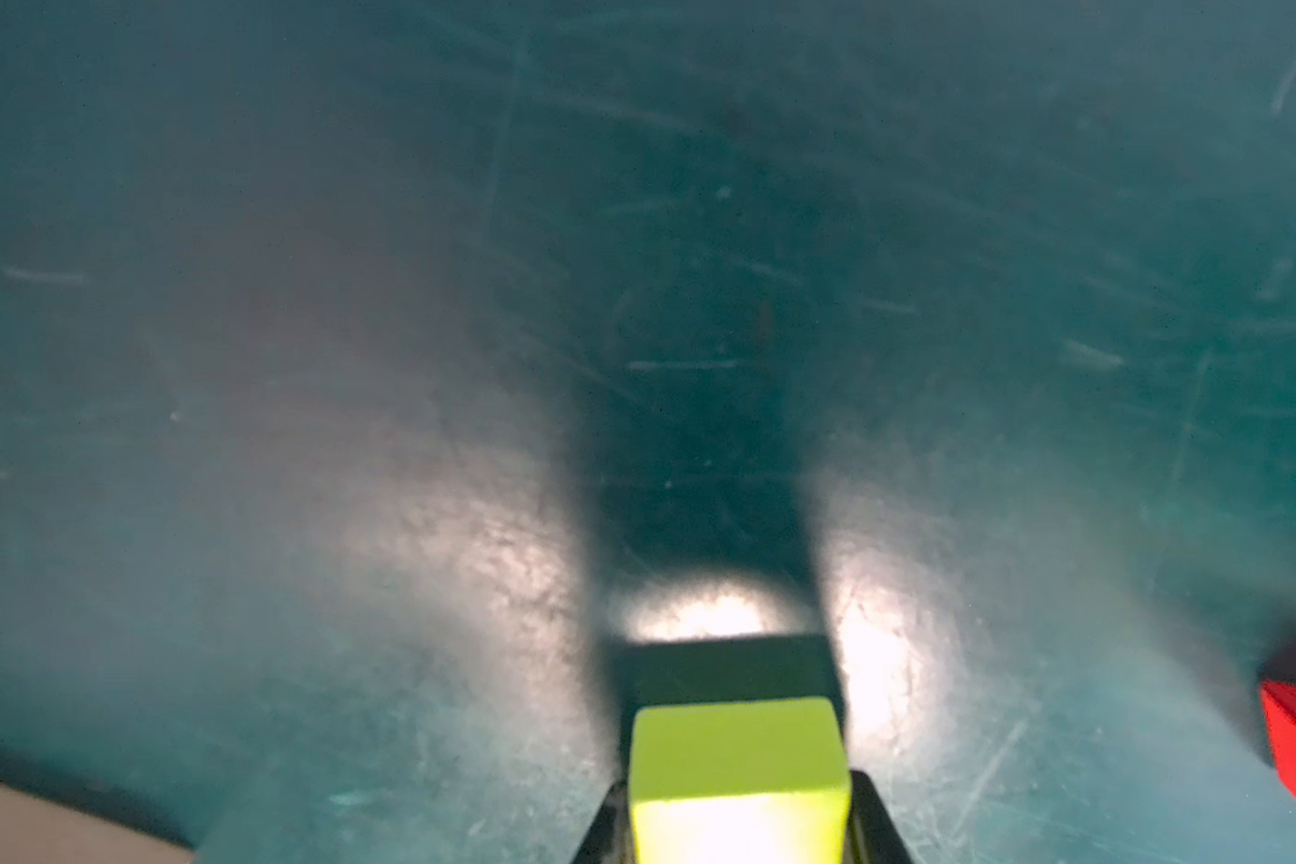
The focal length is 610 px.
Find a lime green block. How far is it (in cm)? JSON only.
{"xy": [736, 767], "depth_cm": 8.0}
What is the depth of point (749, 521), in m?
0.08
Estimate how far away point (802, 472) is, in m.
0.07
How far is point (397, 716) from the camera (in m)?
0.09
